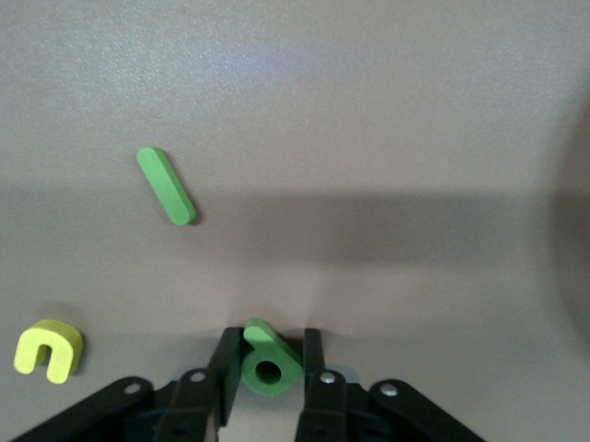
1. How far into the scene is point (67, 308), counting from the camera? I need it in centimeters. Format: JSON
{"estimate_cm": 15.4}
2. Give me the direct distance from point (67, 308) to point (88, 42). I need it in centimeters. Format: JSON
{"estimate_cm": 10.9}
3. So how far away from us is point (277, 306) in this picture? I need it in centimeters. Format: JSON
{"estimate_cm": 15.4}
4. Range to point (317, 45)? I need it in centimeters. Format: JSON
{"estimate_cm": 13.2}
5. Where along the depth axis is point (30, 41), counting from the camera? I need it in centimeters. Format: JSON
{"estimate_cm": 13.2}
6. Distance of point (208, 22) from the lens? I need it in centimeters. Format: JSON
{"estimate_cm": 13.0}
7. depth of point (488, 180)
I need it in centimeters. Format: JSON
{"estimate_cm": 14.2}
8. What is the distance between the camera and point (88, 42)? I need it in centimeters. Format: JSON
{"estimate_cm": 13.2}
